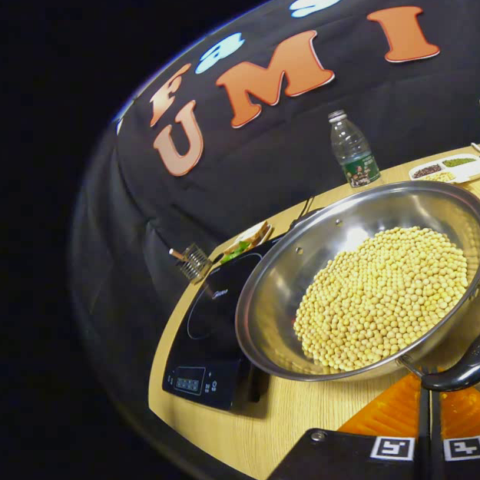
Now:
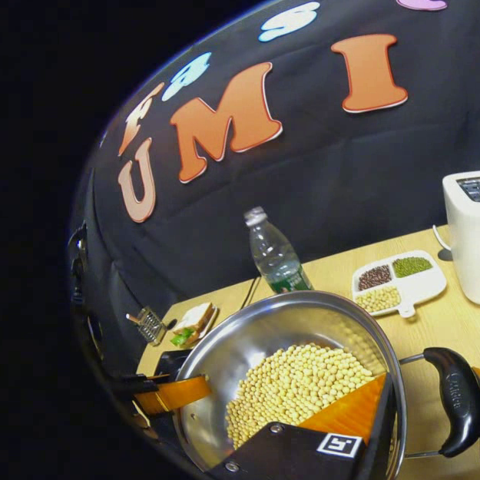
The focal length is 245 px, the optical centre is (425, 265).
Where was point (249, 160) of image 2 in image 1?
[301, 103]
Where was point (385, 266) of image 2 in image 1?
[436, 165]
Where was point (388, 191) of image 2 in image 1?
[430, 122]
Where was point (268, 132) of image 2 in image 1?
[321, 79]
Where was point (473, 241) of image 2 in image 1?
out of view
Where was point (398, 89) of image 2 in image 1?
[431, 45]
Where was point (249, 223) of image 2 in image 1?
[332, 120]
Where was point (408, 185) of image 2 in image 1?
[448, 117]
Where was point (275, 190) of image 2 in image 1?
[329, 123]
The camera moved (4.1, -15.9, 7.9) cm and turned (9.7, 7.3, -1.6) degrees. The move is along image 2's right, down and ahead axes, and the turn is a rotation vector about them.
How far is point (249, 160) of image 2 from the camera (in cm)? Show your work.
In image 1: (301, 103)
Lens distortion: too large to triangulate
Depth by eye ≈ 43.6 cm
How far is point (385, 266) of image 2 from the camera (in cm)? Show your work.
In image 1: (436, 165)
Lens distortion: too large to triangulate
Depth by eye ≈ 45.6 cm
